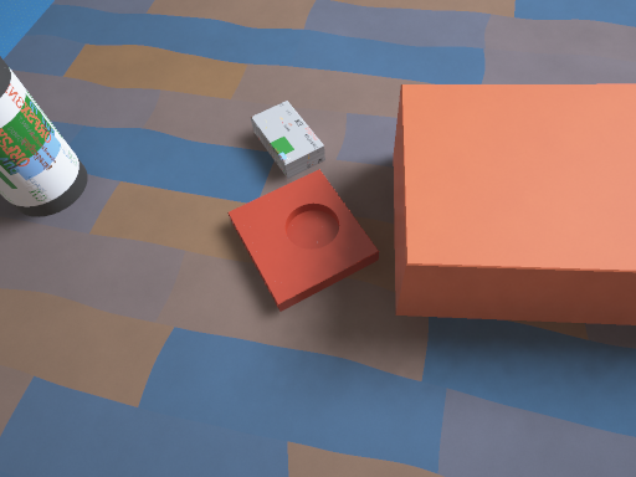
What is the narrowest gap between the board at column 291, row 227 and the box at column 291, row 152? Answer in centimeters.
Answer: 1.4
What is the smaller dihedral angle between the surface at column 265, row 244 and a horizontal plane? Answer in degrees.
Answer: 0
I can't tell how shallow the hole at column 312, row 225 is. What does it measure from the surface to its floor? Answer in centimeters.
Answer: 0.9
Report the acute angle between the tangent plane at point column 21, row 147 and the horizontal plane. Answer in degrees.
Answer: 90
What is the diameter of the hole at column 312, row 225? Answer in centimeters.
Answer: 4.0
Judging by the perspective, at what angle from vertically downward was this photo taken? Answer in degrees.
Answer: 31
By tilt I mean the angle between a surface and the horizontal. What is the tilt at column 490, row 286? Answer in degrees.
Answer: 90
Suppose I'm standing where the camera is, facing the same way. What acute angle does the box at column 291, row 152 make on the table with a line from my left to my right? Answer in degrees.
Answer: 59
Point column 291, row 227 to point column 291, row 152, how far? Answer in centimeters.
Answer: 6.4
